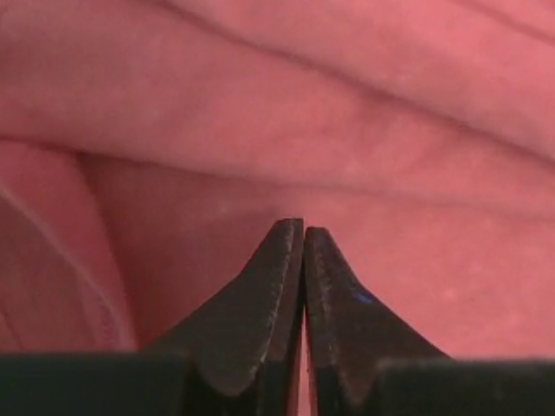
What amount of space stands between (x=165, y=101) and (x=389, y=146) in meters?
0.05

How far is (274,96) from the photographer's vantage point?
0.467ft

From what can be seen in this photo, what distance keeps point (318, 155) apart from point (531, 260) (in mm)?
67

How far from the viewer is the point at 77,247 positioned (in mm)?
142

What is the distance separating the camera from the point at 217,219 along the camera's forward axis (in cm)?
16.1

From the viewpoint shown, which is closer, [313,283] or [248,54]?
[313,283]

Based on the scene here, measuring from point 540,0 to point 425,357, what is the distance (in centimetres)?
10.0

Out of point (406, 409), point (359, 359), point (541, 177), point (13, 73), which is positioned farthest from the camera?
point (541, 177)

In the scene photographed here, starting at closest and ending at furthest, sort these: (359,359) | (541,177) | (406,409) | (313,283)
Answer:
(406,409) < (359,359) < (313,283) < (541,177)

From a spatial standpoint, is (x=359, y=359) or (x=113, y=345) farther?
(x=113, y=345)

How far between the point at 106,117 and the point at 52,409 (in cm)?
11.1

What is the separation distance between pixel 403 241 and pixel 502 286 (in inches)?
1.18

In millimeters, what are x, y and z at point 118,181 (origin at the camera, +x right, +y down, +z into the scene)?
(-36, -6, 155)

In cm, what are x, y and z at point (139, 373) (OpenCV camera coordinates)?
(-0.7, 0.8, 3.4)

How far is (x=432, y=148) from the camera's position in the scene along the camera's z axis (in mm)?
151

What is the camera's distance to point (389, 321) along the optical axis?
9.2 centimetres

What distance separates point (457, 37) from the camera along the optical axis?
5.23 inches

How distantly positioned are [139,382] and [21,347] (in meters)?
0.14

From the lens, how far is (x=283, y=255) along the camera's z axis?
0.399ft

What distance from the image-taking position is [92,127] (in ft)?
0.46

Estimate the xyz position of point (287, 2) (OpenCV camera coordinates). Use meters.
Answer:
(0.002, -0.039, 0.127)

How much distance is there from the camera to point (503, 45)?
0.443 feet
